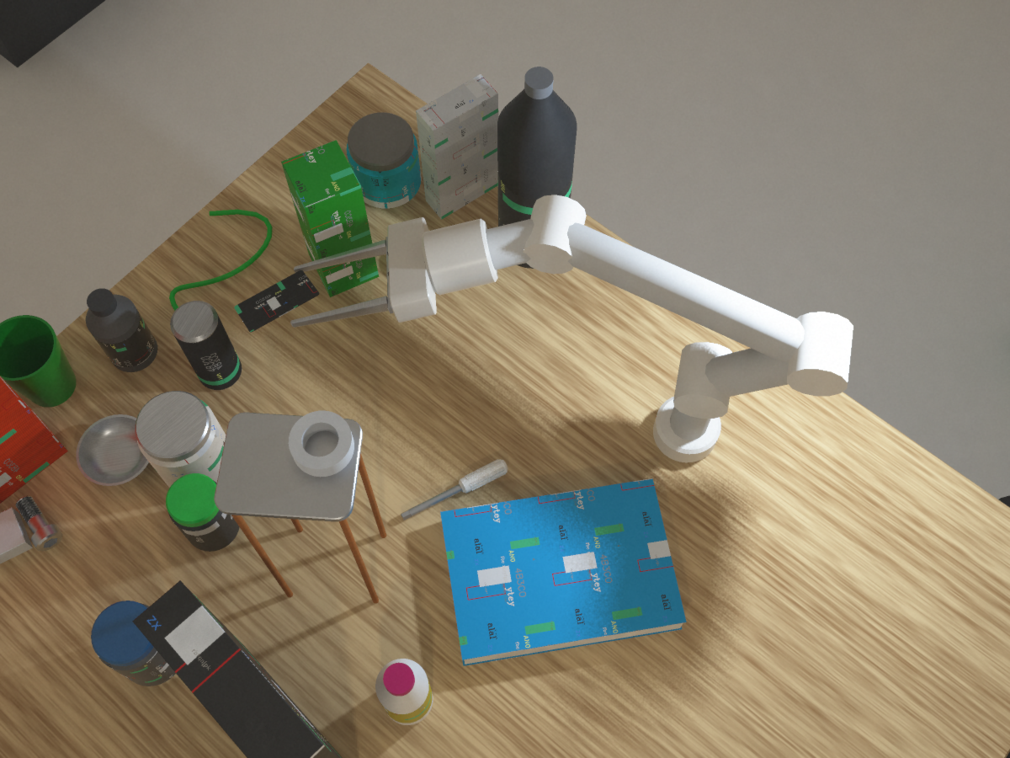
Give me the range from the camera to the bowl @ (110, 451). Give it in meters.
Close to 1.33 meters.
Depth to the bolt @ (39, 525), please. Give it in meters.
It's 1.27 meters away.
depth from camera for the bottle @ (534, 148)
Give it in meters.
1.22 meters, roughly.
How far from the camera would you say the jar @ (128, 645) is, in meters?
1.12 meters or so.
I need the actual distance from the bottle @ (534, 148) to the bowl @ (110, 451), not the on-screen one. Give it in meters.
Just about 0.61 meters.
